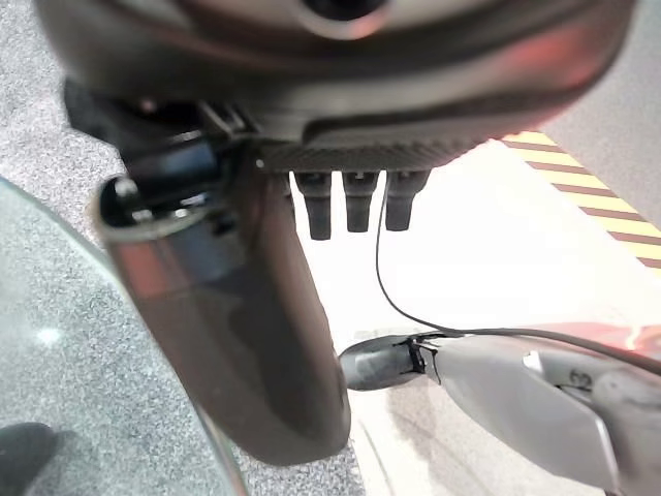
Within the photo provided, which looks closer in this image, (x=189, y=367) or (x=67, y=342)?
(x=189, y=367)

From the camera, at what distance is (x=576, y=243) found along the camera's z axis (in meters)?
0.605

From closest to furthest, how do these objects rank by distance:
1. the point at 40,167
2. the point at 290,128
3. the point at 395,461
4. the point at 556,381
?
the point at 290,128 → the point at 556,381 → the point at 395,461 → the point at 40,167

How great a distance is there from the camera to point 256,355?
0.076 m

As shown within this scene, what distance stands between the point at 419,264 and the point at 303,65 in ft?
1.841

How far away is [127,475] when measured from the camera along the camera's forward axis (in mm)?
426

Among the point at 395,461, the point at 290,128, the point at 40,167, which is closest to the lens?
the point at 290,128

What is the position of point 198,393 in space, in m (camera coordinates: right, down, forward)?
(-0.033, 0.034, 0.079)

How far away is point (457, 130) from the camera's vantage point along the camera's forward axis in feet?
0.197

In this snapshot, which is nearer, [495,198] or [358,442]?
[358,442]

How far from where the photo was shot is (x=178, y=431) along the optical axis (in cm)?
44.5

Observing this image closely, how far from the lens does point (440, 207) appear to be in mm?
619

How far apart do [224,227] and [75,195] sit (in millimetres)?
724

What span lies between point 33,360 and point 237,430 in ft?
1.882

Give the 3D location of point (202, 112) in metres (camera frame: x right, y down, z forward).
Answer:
(-0.022, -0.026, 0.055)

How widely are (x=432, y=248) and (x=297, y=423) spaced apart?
1.775ft

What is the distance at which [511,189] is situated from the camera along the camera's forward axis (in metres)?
0.641

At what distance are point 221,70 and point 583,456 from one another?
0.741 ft

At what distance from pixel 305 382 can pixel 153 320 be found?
0.043 m

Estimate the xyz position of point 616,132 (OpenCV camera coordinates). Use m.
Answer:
(0.655, -0.286, 0.703)

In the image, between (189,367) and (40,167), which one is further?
(40,167)

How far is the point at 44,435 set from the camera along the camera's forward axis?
1.397 ft

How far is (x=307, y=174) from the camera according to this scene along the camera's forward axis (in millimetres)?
91
